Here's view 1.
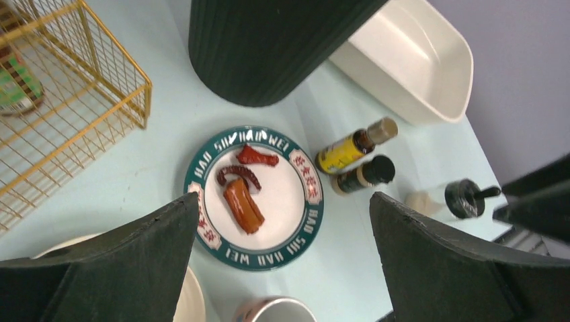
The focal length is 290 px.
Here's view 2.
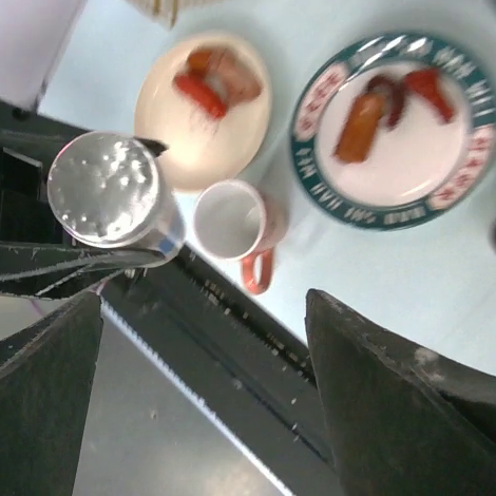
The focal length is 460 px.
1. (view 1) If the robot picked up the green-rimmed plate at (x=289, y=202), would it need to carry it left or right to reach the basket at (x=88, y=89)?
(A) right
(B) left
B
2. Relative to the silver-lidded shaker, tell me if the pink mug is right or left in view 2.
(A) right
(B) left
A
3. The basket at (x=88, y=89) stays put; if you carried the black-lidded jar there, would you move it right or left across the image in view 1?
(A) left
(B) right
A
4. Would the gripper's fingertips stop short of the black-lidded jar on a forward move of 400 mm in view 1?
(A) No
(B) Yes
A
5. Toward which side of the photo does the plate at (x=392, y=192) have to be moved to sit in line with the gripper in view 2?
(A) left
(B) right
A
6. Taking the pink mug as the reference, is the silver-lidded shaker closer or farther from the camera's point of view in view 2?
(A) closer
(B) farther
A
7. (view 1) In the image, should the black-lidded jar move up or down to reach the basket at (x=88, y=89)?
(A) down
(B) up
B
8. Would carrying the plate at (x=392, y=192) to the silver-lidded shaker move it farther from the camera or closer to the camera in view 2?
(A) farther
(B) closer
B
